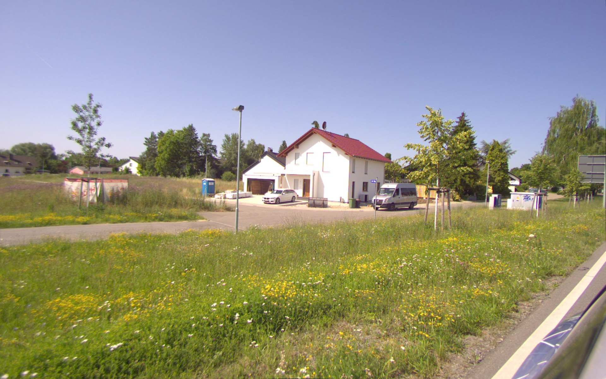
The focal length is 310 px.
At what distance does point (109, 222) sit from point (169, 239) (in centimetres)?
563

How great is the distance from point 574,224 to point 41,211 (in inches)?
874

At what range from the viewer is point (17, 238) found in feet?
32.4

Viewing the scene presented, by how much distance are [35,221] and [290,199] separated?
23.4 meters

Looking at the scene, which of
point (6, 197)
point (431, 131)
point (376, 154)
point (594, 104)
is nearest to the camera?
point (431, 131)

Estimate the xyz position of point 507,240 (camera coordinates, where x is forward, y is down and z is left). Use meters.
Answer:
(7.76, 1.30, -5.16)

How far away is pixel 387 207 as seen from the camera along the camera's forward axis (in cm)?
2888

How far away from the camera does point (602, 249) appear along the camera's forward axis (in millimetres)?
7707

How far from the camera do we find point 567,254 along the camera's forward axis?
281 inches

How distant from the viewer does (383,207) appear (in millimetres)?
31703

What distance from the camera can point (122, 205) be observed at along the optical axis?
18772 mm

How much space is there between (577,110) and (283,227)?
59.4m

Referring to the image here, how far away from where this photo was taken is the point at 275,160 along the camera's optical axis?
7296cm

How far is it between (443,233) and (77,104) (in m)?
16.4

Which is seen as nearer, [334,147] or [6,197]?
[6,197]

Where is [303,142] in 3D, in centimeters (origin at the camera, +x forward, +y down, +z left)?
(3803, -508, -52)

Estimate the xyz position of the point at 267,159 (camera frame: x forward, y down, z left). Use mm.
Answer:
(73809, -6027, 7498)

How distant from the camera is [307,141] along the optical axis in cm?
3767

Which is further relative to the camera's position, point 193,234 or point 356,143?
point 356,143

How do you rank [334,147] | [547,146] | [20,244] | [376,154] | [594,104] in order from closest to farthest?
[20,244]
[334,147]
[376,154]
[594,104]
[547,146]

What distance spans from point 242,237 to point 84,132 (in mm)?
11003

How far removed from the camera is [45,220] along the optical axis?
12.9 metres

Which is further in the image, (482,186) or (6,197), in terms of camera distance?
(482,186)
